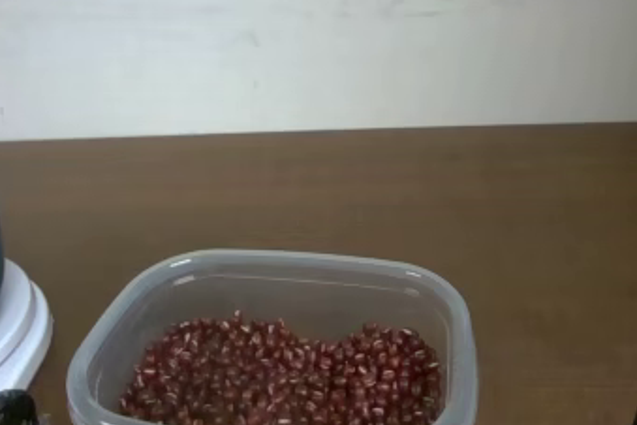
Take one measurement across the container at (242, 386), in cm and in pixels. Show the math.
Physical size ≈ 15.8 cm
Edges: (70, 371), (474, 408)
Size in pixels = √((474 − 70)² + (408 − 371)²) = 406 px
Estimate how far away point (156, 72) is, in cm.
60.1
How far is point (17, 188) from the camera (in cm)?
54.0
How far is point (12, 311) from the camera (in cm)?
33.2
